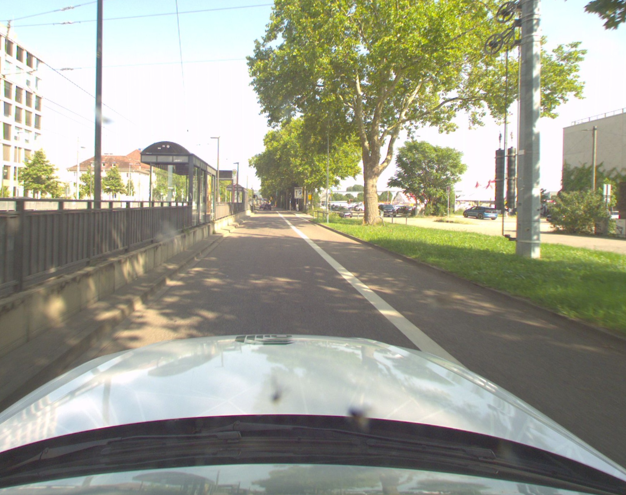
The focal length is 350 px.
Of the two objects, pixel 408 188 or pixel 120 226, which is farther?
pixel 408 188

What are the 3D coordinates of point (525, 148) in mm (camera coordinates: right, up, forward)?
(5331, 2542, 9652)

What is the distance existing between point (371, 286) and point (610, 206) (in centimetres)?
1728

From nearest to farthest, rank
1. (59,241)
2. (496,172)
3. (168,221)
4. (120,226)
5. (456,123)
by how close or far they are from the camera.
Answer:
(59,241) → (120,226) → (168,221) → (496,172) → (456,123)

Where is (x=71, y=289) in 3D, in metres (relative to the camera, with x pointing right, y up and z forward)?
(-2.97, -0.52, 3.96)

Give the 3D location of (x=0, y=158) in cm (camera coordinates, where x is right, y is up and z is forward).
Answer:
(-5438, 1481, 5177)

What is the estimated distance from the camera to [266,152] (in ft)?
192

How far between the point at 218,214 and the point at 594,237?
54.6 ft

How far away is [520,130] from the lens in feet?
31.9

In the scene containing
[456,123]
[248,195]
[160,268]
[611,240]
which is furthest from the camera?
[248,195]

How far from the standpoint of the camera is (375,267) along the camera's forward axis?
8337mm

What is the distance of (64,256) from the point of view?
13.1 feet

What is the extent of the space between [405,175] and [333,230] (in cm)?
2811

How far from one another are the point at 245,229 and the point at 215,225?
3332mm

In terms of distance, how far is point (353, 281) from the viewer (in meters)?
6.88

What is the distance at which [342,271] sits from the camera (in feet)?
25.8

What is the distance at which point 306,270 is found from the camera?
7.84 meters

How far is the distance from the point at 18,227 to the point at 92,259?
1562cm

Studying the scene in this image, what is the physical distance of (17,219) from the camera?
16.2 meters

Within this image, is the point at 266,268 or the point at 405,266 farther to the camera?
the point at 405,266

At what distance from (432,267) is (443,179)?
37.5m

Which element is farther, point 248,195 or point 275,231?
point 248,195

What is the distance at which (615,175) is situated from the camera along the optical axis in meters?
53.5
